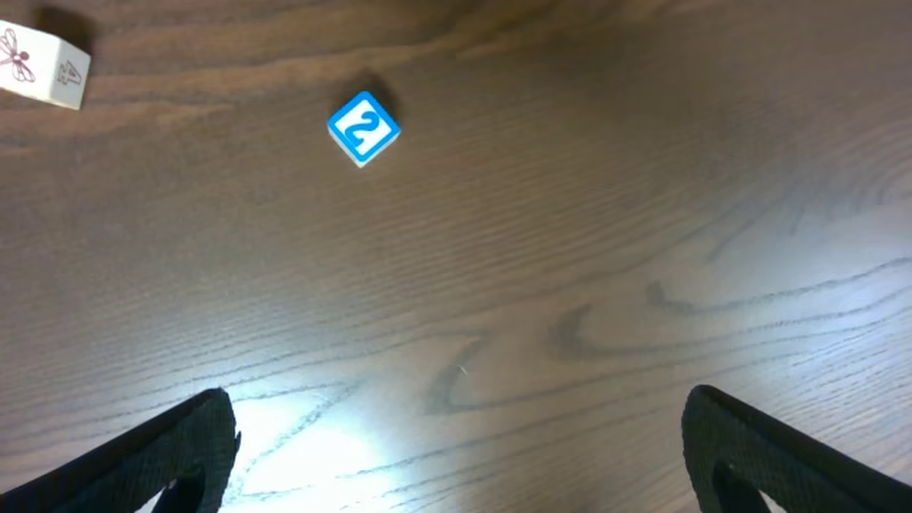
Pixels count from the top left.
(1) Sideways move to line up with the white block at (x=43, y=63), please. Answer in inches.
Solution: 7.8 inches left
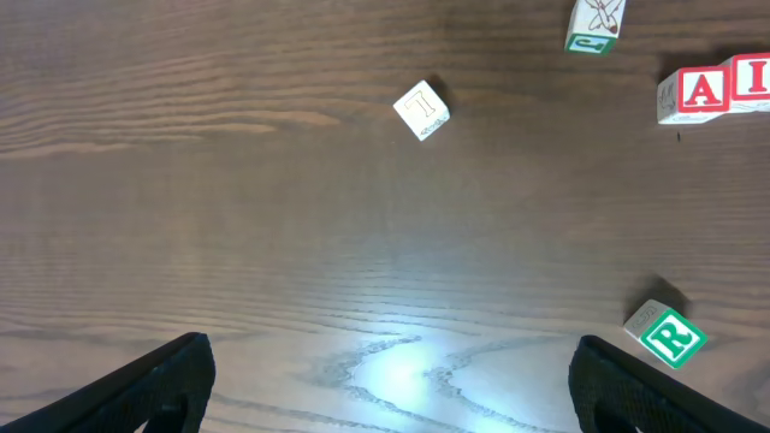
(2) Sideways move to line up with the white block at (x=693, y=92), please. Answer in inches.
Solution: 7.7 inches right
